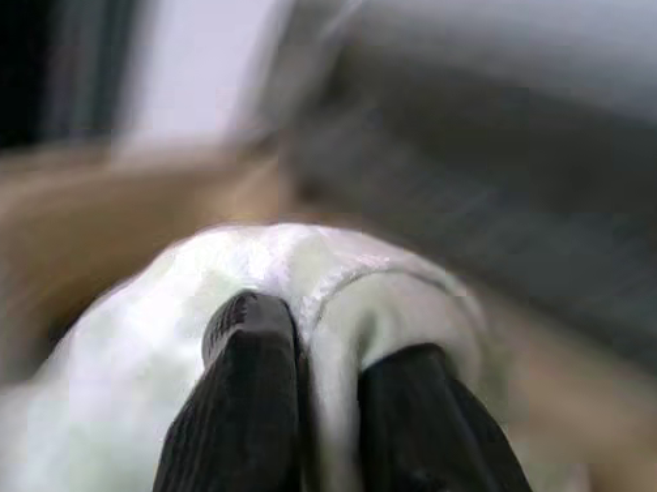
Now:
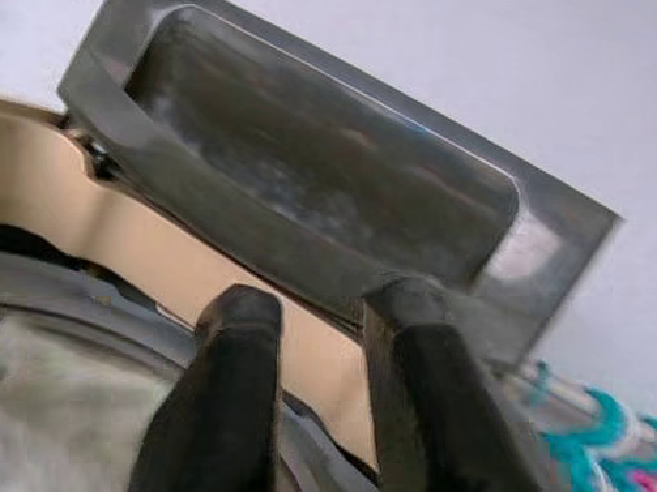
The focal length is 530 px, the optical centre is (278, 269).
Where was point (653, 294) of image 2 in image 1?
out of view
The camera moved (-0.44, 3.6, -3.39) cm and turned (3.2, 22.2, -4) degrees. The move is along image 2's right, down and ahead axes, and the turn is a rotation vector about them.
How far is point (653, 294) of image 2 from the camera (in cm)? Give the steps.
Match in image 1: out of view, so can't triangulate
Depth ≈ 44.9 cm
